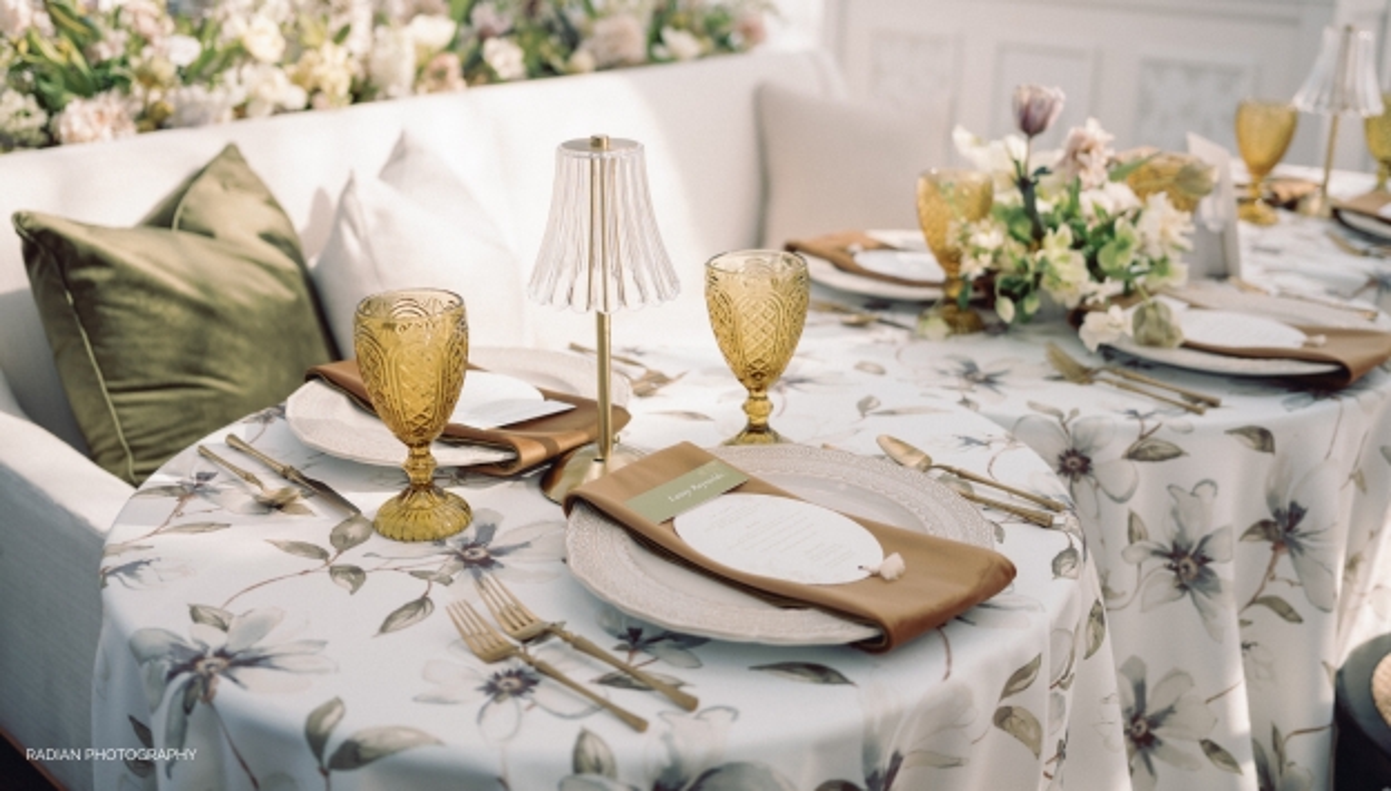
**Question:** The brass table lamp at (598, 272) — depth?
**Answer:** Estimated at 57 inches.

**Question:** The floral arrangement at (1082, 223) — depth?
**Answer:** Estimated at 76 inches.

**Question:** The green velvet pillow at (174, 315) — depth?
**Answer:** Estimated at 76 inches.

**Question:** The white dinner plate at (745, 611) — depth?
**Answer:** Estimated at 51 inches.

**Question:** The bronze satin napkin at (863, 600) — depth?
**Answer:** Estimated at 50 inches.

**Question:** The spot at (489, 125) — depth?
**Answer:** Estimated at 103 inches.

